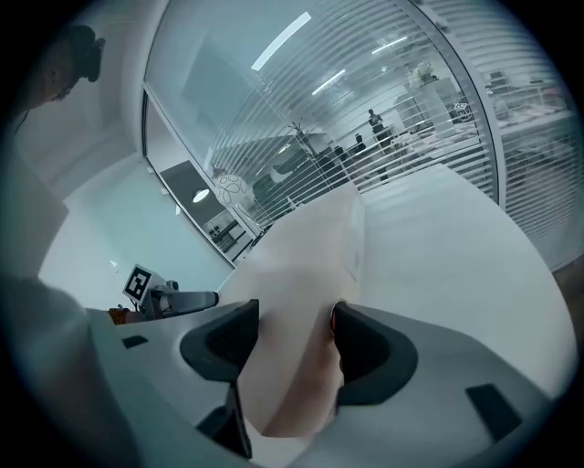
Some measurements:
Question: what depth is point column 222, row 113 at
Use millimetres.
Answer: 457 mm

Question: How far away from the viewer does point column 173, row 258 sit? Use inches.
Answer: 46 in

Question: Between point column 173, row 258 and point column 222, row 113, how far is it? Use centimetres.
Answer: 141 cm

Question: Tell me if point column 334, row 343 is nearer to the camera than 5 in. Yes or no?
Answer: Yes

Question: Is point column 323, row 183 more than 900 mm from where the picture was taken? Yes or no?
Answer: No

